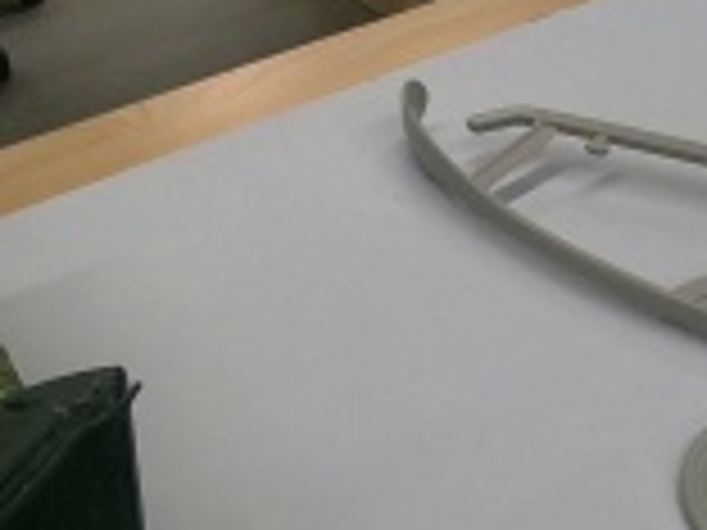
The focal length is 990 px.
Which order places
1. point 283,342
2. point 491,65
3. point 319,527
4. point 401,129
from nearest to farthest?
1. point 319,527
2. point 283,342
3. point 401,129
4. point 491,65

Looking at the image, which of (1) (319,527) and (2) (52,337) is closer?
(1) (319,527)

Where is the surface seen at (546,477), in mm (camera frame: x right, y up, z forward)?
(60, -66, 296)

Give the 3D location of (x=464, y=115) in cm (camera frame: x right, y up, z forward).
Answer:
(5.4, 7.1, 47.7)

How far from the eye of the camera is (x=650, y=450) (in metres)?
0.299

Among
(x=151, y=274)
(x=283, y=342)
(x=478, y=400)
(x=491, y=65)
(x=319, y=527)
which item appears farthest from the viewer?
(x=491, y=65)

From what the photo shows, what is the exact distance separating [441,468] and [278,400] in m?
0.064

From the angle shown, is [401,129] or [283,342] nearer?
[283,342]

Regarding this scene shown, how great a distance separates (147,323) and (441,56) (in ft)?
0.779

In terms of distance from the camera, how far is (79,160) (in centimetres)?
50.3

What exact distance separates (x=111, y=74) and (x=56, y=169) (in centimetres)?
146.0

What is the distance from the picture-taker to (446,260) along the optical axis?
0.388 m

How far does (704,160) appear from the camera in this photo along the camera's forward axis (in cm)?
41.2

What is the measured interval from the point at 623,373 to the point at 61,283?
219 mm

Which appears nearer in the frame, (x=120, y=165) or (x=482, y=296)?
(x=482, y=296)

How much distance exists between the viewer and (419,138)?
1.420 feet

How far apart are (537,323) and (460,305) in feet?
0.098

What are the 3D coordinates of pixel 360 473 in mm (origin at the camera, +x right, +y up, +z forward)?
(3, -65, 305)

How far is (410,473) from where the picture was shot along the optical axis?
303mm

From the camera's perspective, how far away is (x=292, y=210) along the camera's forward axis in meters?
0.424

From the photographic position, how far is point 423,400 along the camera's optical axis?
0.328 m

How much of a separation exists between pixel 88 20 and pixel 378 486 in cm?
195.3

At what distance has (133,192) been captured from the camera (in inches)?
17.47
